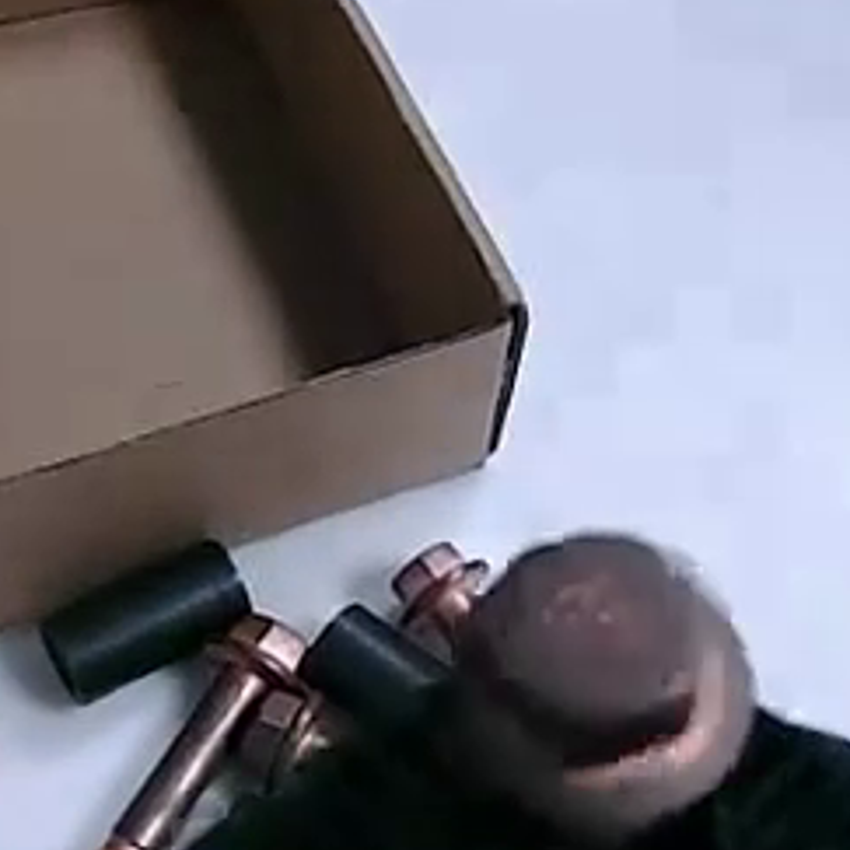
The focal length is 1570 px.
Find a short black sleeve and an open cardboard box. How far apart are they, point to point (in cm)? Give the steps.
Short black sleeve: at (148, 617), depth ≈ 28.2 cm
Open cardboard box: at (64, 508), depth ≈ 26.5 cm
Gap in the image plane ≈ 2.2 cm
Depth gap = 28.2 − 26.5 = 1.7 cm
Distance = √(gap in the image plane² + depth gap²) = √(2.2² + 1.7²) = 2.8 cm
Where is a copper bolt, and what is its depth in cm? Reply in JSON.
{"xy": [173, 788], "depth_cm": 27.4}
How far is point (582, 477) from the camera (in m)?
0.332
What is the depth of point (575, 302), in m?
0.357
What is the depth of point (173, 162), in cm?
35.3
